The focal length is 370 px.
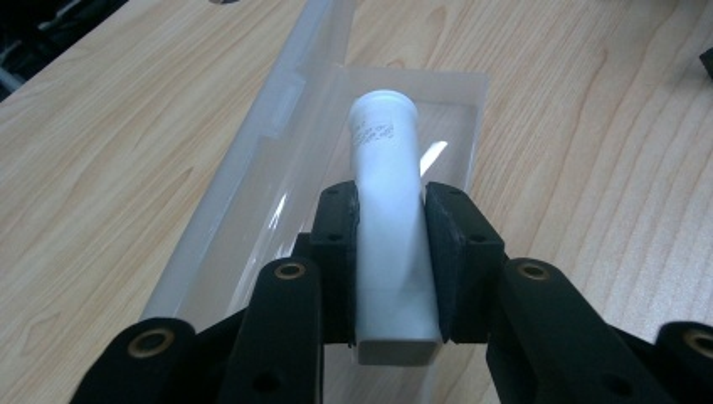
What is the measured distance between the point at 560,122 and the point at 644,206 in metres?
0.05

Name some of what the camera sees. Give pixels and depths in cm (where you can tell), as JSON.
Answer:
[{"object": "white tube", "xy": [387, 219], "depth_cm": 9.8}, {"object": "clear plastic box", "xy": [278, 159]}, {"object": "light wooden table", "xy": [101, 169], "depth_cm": 21.7}]

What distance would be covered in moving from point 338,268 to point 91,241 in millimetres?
177

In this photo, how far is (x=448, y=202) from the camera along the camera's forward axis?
9.1 cm

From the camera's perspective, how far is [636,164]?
6.02 inches

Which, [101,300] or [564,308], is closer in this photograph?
[564,308]

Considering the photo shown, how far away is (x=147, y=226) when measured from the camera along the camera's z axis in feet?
0.62

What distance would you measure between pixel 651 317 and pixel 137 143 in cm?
26.6

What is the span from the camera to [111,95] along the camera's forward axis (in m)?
0.25

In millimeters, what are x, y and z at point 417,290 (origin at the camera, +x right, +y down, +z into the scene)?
(15, 21, 88)

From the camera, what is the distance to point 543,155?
0.16m

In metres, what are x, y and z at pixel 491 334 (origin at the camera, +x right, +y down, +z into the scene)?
(0.028, 0.028, 0.076)

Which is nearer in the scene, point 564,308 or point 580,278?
point 564,308

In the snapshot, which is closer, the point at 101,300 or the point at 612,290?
the point at 612,290

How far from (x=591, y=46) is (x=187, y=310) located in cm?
21.9

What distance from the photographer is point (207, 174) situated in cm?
19.9

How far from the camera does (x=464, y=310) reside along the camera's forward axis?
0.08 m

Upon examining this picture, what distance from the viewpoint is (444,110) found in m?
0.18
